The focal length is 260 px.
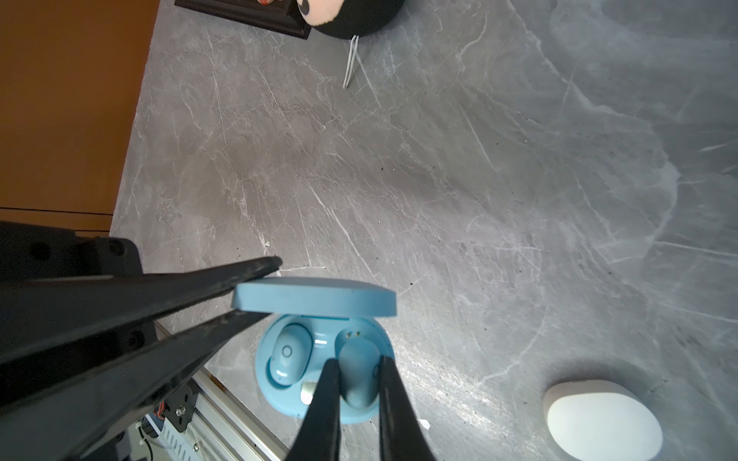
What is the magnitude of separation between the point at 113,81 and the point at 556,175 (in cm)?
71.2

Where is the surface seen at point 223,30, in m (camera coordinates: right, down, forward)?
(-0.206, -0.272, 0.389)

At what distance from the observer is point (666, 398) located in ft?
0.573

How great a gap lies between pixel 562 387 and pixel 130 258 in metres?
0.283

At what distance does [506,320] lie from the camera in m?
0.215

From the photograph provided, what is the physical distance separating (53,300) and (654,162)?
0.314m

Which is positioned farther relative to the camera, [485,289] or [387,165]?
[387,165]

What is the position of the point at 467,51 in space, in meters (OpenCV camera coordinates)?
(0.099, -0.148, 0.238)

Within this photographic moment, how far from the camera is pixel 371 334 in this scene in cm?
10.2

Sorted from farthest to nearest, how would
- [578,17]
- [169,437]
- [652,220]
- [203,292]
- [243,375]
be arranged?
1. [169,437]
2. [243,375]
3. [578,17]
4. [652,220]
5. [203,292]

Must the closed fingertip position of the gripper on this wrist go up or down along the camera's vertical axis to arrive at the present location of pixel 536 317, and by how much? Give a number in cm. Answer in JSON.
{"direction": "down", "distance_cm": 2.0}

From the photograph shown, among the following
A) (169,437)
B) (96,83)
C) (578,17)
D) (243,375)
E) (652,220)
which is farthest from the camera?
(96,83)

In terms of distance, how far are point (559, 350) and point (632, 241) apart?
9.0 centimetres

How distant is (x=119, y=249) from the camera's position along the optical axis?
0.397ft

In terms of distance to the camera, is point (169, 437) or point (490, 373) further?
point (169, 437)

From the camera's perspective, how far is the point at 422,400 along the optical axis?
0.788 ft

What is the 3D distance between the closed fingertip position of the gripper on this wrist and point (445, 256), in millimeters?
165

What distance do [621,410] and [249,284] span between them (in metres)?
0.239

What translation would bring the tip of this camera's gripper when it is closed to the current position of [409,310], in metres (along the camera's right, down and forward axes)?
(0.048, 0.029, 0.155)

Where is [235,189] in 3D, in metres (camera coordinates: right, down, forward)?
(-0.174, -0.043, 0.361)

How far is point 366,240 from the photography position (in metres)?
0.272

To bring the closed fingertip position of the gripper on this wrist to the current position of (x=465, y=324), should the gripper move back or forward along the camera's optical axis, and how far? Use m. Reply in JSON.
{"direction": "forward", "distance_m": 0.133}

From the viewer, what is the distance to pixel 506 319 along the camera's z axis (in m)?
0.215

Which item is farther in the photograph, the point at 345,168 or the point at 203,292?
the point at 345,168

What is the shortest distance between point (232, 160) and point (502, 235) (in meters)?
0.347

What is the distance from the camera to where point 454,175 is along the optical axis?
0.238 m

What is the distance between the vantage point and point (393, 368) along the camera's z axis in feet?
0.277
